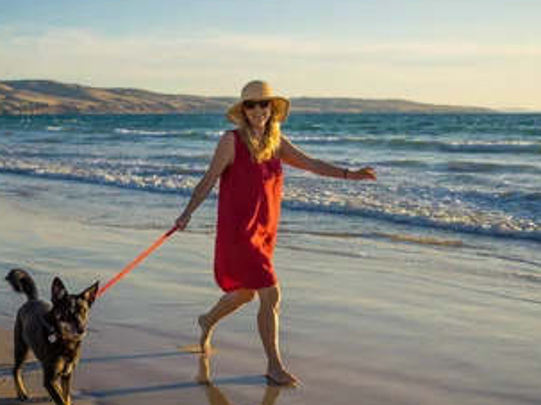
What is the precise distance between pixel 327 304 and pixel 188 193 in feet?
32.5

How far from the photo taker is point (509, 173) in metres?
21.2

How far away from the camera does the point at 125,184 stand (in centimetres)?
1770

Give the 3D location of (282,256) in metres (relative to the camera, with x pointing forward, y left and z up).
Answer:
(8.90, -0.15, -0.64)

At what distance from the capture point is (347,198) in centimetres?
1406

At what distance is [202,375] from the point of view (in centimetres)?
478

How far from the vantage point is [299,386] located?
15.1 feet

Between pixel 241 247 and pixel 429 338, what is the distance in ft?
5.95

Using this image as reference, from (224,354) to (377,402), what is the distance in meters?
1.34

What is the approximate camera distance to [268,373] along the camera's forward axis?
4724 mm

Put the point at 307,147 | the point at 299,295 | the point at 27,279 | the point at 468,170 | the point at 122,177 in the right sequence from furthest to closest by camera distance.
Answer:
the point at 307,147 → the point at 468,170 → the point at 122,177 → the point at 299,295 → the point at 27,279

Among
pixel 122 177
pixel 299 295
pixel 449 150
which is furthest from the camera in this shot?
pixel 449 150

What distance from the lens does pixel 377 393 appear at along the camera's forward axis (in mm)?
4483

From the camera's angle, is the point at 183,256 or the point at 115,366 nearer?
the point at 115,366

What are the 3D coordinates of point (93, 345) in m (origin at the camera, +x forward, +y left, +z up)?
(5.35, 1.29, -1.04)

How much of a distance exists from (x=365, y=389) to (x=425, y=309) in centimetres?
210

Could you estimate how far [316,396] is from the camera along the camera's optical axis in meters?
4.43

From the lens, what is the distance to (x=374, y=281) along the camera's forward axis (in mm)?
7639

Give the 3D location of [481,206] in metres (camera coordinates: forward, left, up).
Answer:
(13.53, -3.77, -0.07)

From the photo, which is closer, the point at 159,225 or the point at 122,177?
the point at 159,225

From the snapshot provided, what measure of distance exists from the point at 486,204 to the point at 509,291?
269 inches

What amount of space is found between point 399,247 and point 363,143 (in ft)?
96.7

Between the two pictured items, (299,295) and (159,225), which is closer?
(299,295)
